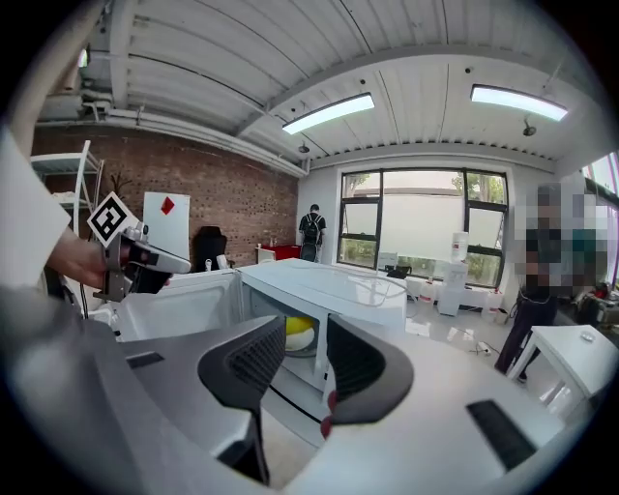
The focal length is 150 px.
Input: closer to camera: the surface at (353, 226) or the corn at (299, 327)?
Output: corn at (299, 327)
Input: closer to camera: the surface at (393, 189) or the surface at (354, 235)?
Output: surface at (393, 189)
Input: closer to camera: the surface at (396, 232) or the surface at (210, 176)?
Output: surface at (210, 176)
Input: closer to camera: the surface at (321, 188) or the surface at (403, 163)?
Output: surface at (403, 163)
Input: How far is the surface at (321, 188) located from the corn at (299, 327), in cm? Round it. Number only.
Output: 350
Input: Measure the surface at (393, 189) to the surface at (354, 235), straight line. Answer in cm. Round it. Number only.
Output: 134
